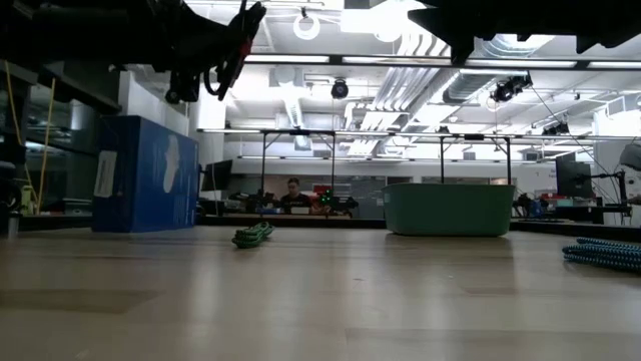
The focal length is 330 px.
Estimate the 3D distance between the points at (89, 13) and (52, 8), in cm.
3.5
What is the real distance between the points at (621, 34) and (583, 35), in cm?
4.4
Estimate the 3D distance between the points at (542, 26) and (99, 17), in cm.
48.0
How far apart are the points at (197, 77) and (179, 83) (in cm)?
3.6
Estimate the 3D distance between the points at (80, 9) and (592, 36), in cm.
55.1
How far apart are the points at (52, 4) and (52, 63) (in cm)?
5.8
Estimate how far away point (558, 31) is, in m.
0.381
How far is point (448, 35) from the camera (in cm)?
41.1
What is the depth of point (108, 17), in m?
0.332
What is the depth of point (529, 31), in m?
0.385
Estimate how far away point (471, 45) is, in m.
0.440
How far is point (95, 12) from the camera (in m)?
0.332
